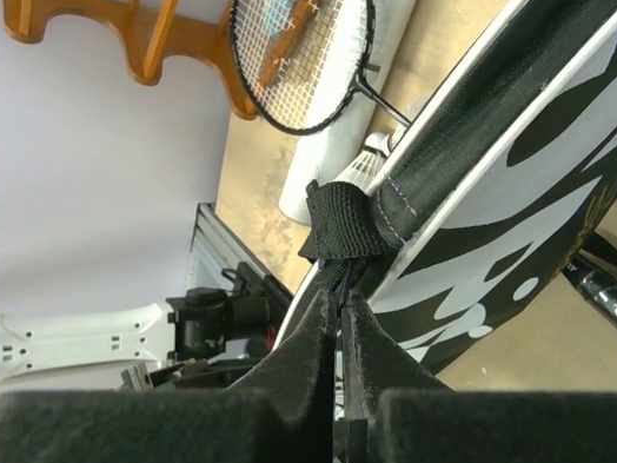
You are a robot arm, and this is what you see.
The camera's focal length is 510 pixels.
Comparing the surface at <14, 17> and the surface at <106, 222>, the more distant object is the surface at <106, 222>.
Comparing the surface at <241, 238> and the surface at <552, 317>, the more distant object is the surface at <241, 238>.
Comparing the surface at <300, 32> and the surface at <134, 149>, the more distant object is the surface at <134, 149>.
The distance between the lens and the surface at <178, 11> is 76.0 cm.
A straight line from the surface at <178, 11> to the surface at <241, 238> would be 34.5 cm long.
